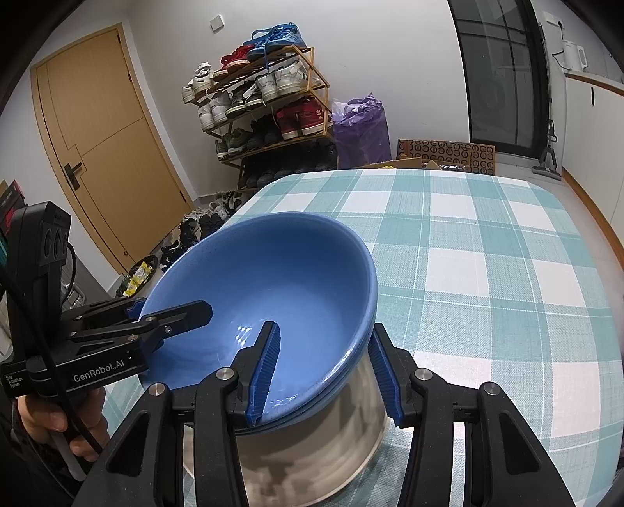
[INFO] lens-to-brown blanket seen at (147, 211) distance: Not found
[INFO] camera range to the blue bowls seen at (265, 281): 21 centimetres
